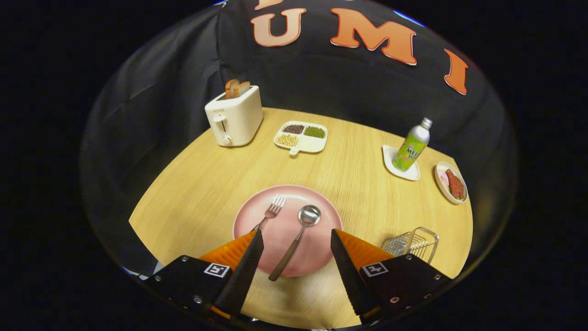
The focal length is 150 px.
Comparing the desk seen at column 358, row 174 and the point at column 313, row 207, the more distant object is the desk seen at column 358, row 174.
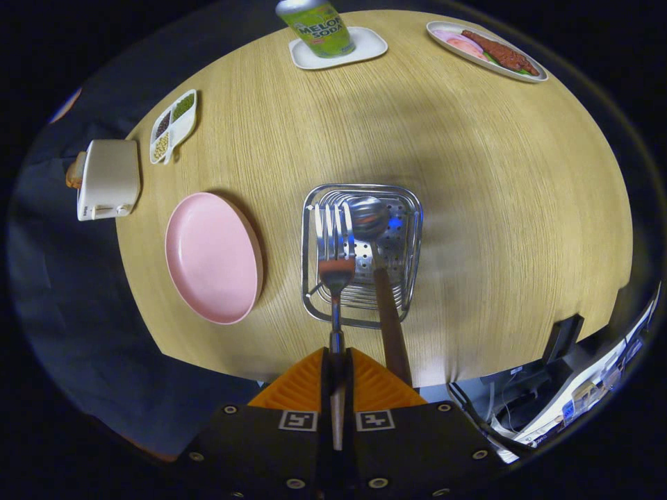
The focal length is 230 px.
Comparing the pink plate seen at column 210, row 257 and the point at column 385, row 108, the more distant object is the pink plate seen at column 210, row 257.
